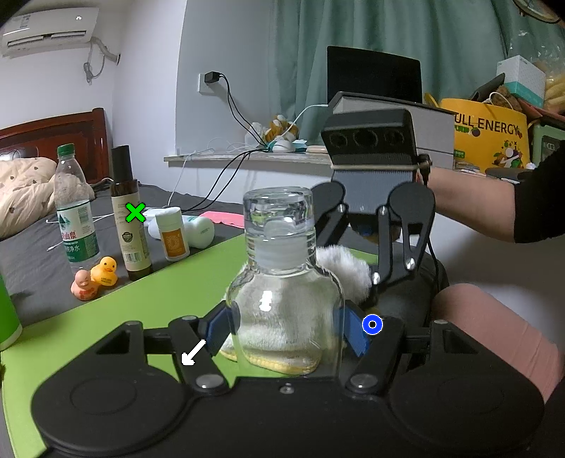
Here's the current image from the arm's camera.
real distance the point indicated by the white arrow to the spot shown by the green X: 323 mm
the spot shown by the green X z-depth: 321 mm
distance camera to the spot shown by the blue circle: 105 mm
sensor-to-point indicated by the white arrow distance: 66 mm
